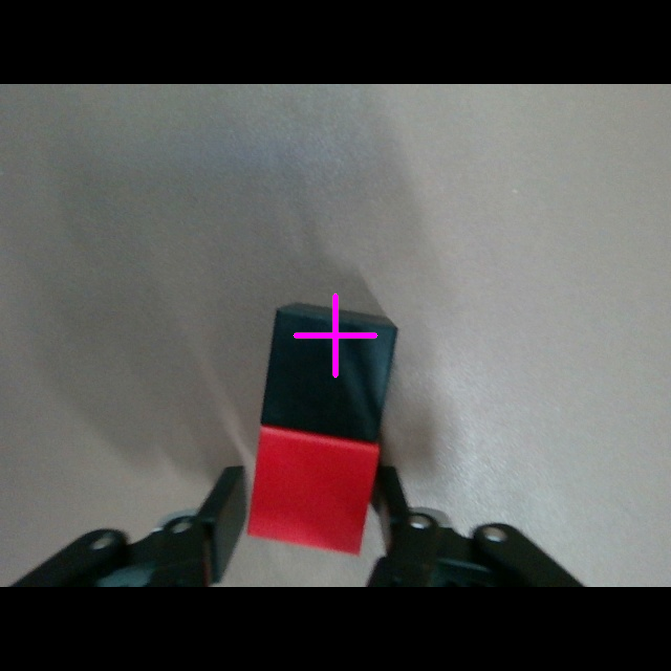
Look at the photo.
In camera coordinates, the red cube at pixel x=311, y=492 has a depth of 4.7 inches.
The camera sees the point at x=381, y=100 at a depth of 5.6 inches.
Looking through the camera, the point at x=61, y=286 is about 6.0 inches away.
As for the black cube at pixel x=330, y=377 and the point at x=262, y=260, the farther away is the point at x=262, y=260.
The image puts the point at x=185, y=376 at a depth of 5.9 inches.
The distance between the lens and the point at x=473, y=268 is 5.7 inches.
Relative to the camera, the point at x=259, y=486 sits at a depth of 4.7 inches.
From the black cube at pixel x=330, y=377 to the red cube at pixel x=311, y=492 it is 1.3 inches.
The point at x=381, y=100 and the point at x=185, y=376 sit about 4.8 inches from each other.
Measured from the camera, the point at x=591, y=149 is 5.5 inches away.
